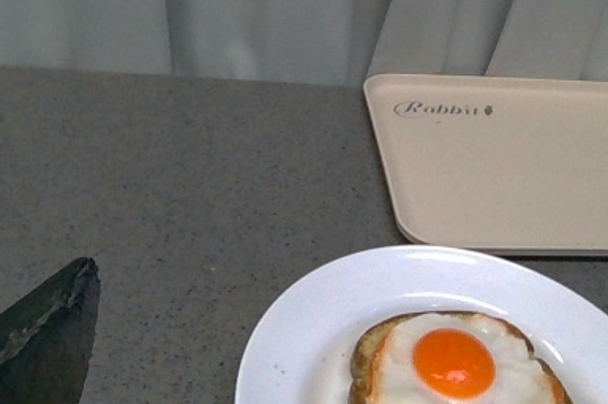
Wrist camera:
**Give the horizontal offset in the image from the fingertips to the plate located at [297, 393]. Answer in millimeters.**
Left: 8 mm.

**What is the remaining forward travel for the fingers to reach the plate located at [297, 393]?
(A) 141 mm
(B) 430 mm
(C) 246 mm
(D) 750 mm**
A

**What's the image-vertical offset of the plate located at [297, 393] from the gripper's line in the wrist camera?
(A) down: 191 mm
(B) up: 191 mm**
A

